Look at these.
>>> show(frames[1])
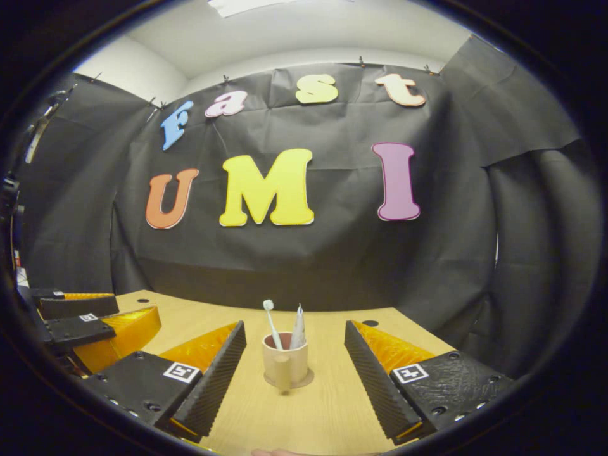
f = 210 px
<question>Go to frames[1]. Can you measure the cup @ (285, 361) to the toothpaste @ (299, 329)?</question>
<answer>6.8 cm</answer>
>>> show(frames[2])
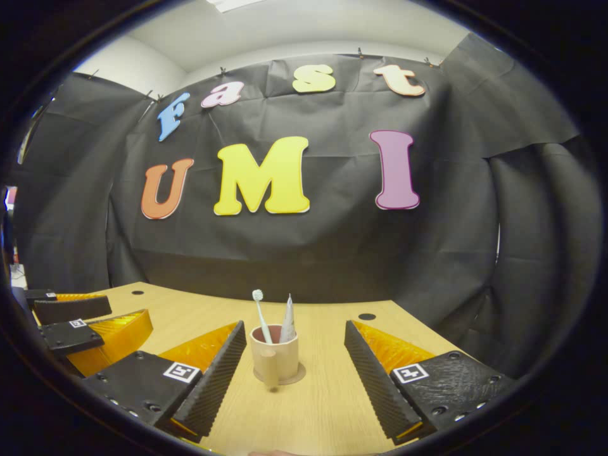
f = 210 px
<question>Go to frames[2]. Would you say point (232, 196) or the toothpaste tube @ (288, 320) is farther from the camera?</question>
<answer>Point (232, 196)</answer>
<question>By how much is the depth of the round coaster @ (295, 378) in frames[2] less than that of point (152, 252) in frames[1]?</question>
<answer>48.1 cm</answer>
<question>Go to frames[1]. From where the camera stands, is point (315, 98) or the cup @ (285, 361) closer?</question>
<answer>The cup @ (285, 361)</answer>
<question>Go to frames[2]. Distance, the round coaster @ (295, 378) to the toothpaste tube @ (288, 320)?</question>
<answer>14.2 cm</answer>
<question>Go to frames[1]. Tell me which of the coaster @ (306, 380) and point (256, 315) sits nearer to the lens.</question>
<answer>The coaster @ (306, 380)</answer>
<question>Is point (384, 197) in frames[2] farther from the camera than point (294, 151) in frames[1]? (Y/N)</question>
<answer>N</answer>
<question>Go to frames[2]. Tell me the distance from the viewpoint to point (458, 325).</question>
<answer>54.9 cm</answer>
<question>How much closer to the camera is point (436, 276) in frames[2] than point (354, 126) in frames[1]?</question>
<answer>11.8 cm</answer>
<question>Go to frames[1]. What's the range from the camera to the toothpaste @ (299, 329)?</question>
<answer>28.3 cm</answer>
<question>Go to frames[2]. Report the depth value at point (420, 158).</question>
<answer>58.8 cm</answer>
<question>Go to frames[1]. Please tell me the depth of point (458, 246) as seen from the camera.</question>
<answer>57.7 cm</answer>
